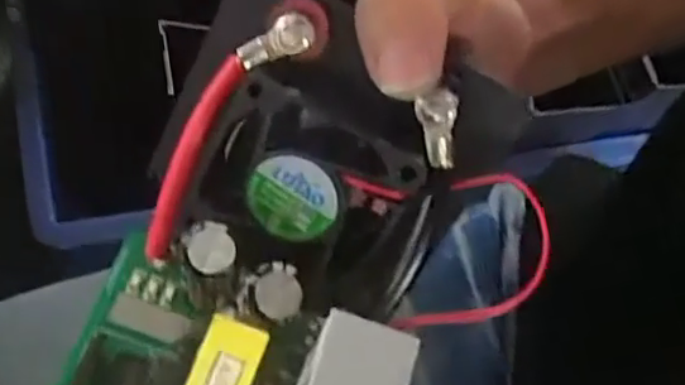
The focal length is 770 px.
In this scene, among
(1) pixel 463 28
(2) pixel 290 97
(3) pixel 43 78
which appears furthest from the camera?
(3) pixel 43 78

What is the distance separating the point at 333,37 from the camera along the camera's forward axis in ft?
0.78

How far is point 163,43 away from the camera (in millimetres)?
578

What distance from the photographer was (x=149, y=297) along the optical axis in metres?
0.24

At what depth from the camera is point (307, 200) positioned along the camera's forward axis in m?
0.24

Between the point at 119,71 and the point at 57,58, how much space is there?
51 mm

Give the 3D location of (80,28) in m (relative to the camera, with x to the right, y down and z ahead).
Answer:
(-0.200, -0.126, 0.564)

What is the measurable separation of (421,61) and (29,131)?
1.494ft

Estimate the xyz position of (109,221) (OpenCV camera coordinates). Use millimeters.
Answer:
(-182, 23, 584)

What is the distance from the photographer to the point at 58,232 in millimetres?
576

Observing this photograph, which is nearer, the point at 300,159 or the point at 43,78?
the point at 300,159

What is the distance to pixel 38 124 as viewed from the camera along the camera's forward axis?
0.58 meters

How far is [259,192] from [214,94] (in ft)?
0.11

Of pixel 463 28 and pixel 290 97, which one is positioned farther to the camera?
pixel 463 28

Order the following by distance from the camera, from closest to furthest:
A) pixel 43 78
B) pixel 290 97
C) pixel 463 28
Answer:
pixel 290 97
pixel 463 28
pixel 43 78

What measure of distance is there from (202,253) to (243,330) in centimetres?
2.9

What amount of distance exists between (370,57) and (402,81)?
12mm

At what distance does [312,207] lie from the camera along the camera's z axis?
0.777 feet

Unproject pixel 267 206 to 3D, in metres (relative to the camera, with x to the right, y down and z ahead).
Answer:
(-0.024, 0.004, 0.239)

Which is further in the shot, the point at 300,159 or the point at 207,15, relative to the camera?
the point at 207,15

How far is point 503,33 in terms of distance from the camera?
27.2cm

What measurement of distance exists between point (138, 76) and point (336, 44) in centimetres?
40.4

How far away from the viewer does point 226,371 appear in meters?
0.19
